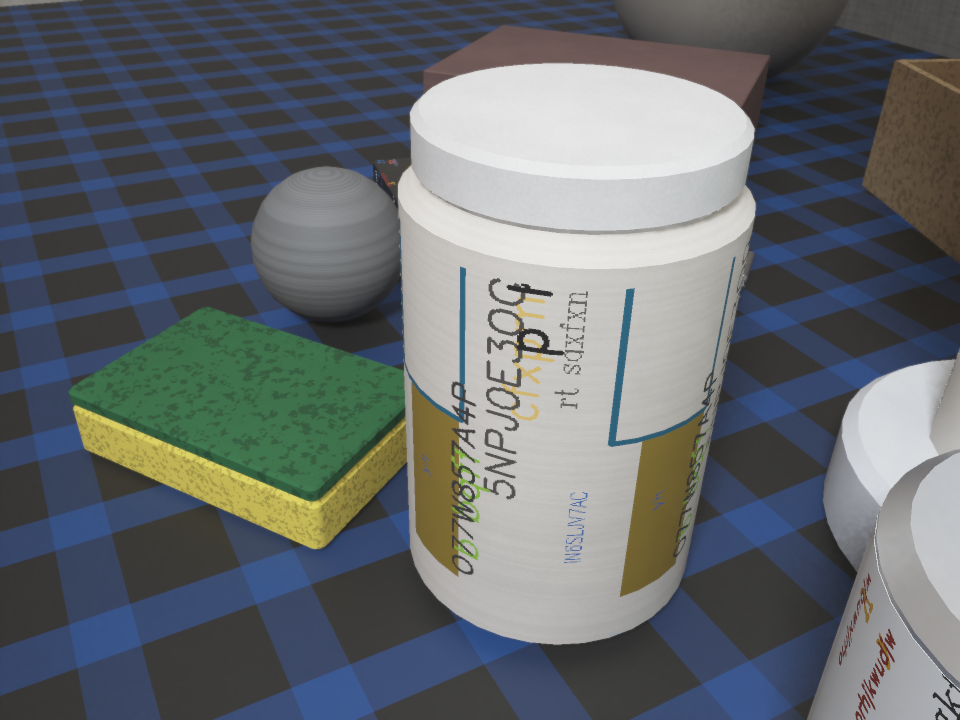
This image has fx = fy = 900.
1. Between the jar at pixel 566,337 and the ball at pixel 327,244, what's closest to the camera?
The jar.
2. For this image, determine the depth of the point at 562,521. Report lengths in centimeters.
22.3 cm.
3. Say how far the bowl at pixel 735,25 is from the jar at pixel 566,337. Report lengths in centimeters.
54.0 cm.
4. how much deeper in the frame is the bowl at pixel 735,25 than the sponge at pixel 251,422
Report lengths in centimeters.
35.5 cm.
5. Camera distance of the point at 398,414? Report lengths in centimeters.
30.2 cm.
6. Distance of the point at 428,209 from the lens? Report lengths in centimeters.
20.2 cm.
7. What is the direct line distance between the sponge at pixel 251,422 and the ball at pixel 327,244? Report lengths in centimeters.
9.3 cm.
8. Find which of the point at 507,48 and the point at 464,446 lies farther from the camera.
The point at 507,48.
